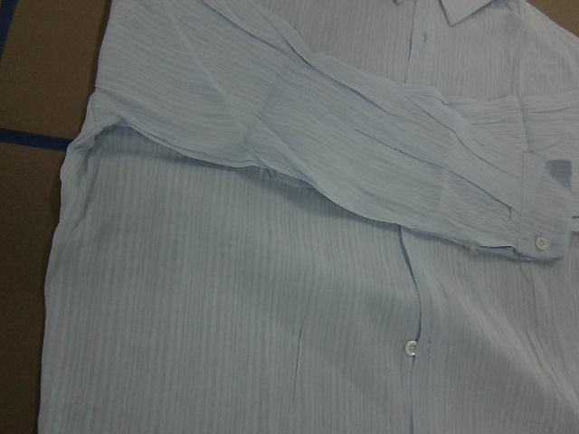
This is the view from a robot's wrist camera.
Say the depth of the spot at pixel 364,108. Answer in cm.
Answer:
Approximately 37.2 centimetres
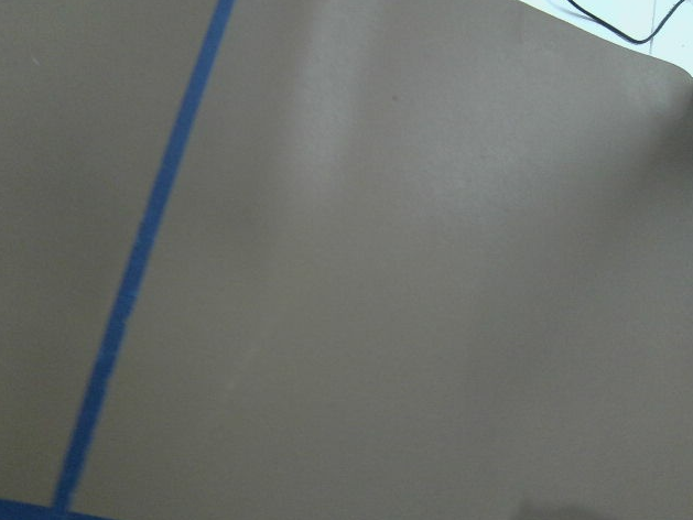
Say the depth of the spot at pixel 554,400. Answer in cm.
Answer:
Approximately 31.2 centimetres
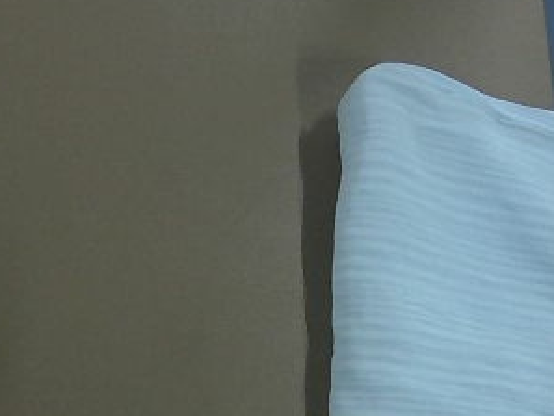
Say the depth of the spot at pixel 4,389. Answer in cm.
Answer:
Approximately 28.0 centimetres
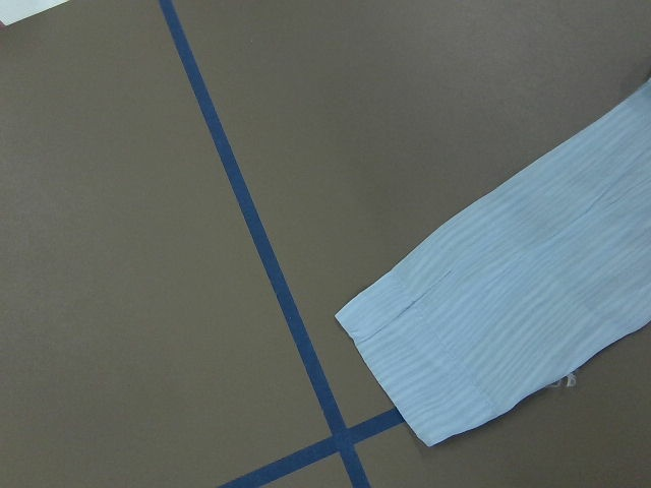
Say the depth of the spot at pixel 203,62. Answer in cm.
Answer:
Approximately 36.4 centimetres
